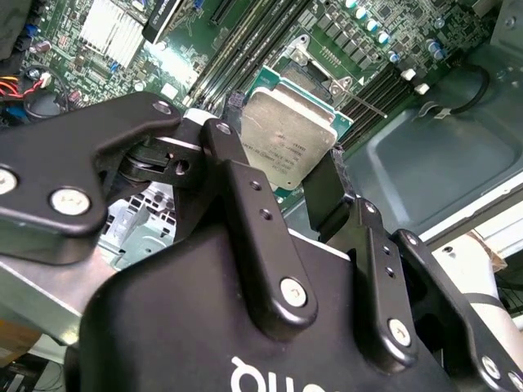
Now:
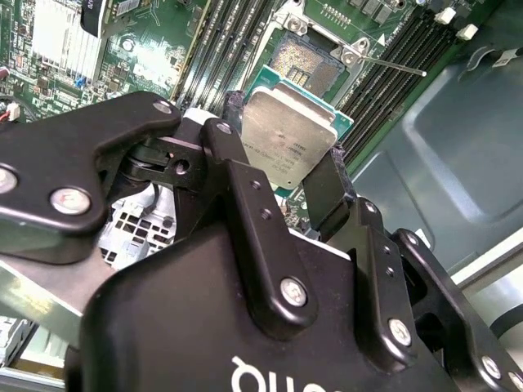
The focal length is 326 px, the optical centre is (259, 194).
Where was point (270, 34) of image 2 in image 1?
[278, 60]
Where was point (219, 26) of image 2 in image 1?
[240, 46]
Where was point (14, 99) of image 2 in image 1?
[48, 69]
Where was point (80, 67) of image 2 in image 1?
[117, 55]
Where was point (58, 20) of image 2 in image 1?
[108, 16]
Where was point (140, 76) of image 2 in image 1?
[166, 71]
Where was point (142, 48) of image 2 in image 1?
[173, 50]
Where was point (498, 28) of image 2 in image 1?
[443, 91]
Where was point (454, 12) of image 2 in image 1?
[414, 73]
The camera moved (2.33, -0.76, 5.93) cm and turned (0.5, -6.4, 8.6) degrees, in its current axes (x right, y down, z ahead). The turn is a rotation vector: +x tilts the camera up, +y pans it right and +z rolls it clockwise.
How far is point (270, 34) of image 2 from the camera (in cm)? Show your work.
Match in image 1: (278, 60)
Lens distortion: small
Without the rotation = (278, 60) rotated by (-0.5, 6.4, -8.6) degrees = (294, 58)
Disparity in x = 294 - 270 = 24 px
Pixels from centre = 294 - 259 = 35 px
Depth = (focal length · move right - pixels from centre · move ahead) / disparity = (326 · 2.33 - 35 · 5.93) / 24 = (759.58 - 207.55) / 24 = 552.03 / 24 = 23.0 cm
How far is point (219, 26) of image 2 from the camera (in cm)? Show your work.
Match in image 1: (240, 46)
Lens distortion: small
Without the rotation = (240, 46) rotated by (-0.5, 6.4, -8.6) degrees = (255, 52)
Disparity in x = 255 - 219 = 36 px
Pixels from centre = 255 - 259 = -4 px
Depth = (focal length · move right - pixels from centre · move ahead) / disparity = (326 · 2.33 - (-4) · 5.93) / 36 = (759.58 - (-23.72)) / 36 = 783.3 / 36 = 21.8 cm
